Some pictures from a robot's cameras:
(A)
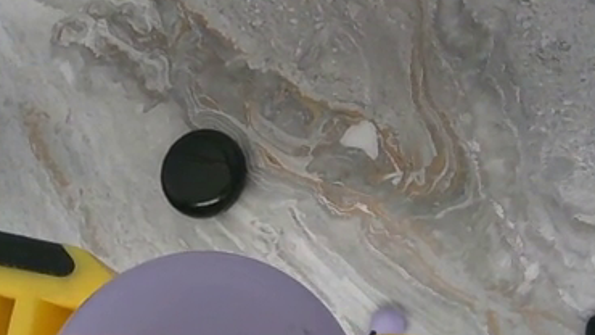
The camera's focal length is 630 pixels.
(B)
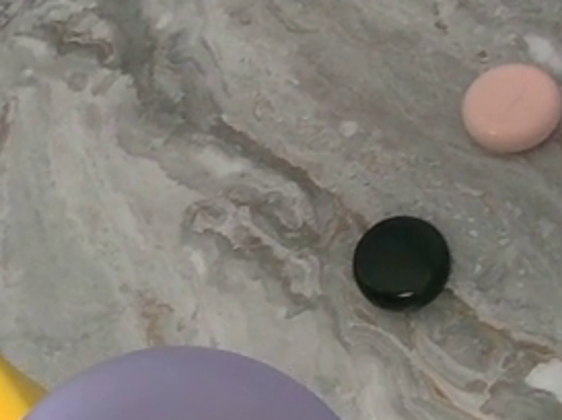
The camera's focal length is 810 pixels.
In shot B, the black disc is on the right.
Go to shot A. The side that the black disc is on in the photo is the left.
